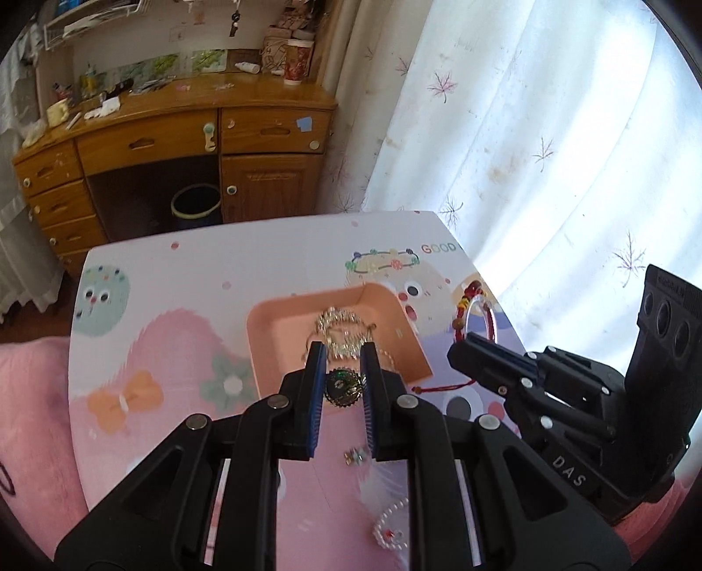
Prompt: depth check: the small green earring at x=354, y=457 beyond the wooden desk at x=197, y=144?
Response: no

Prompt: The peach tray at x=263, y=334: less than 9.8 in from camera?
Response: no

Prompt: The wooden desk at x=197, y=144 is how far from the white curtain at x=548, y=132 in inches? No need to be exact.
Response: About 37 in apart.

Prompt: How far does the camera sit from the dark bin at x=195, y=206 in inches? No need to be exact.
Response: About 43 in from the camera.

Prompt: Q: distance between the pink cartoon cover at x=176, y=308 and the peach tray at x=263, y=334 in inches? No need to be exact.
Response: ~5 in

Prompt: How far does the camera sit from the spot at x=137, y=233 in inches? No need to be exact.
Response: Looks like 40 in.

